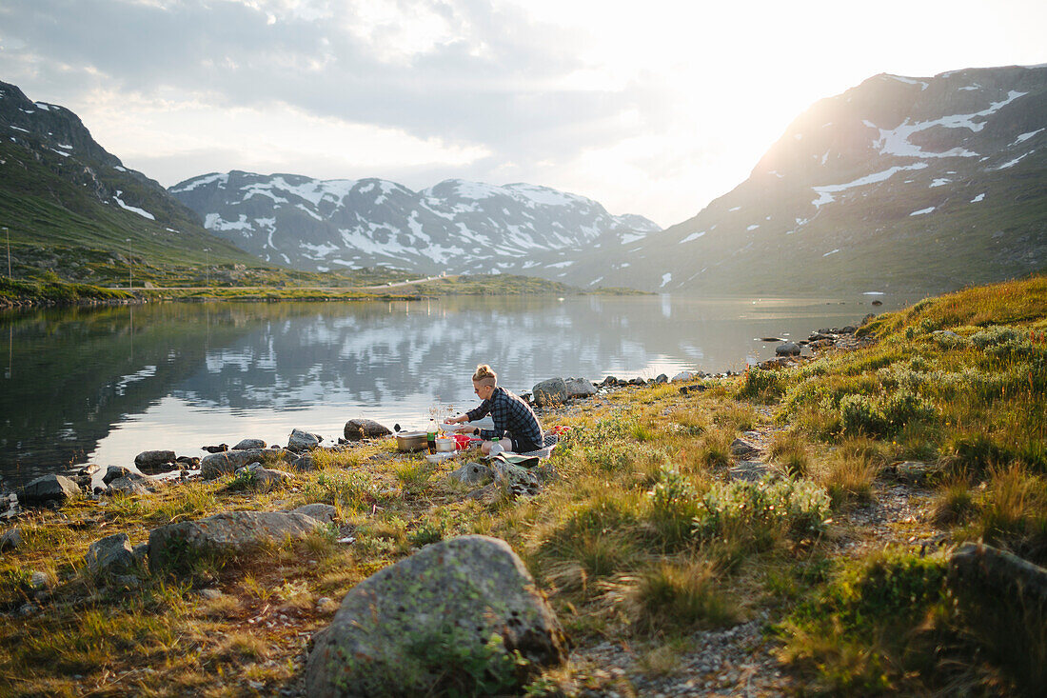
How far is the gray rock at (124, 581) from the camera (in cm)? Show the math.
Endpoints: (112, 583), (141, 582)
True size ≈ 34.4 cm
Apparent size = √((141 − 112)² + (583 − 582)²) = 29 px
Focal length ≈ 520 px
Depth = focal length × true size ÷ apparent size = 520 × 34.4 ÷ 29 = 616.8 cm
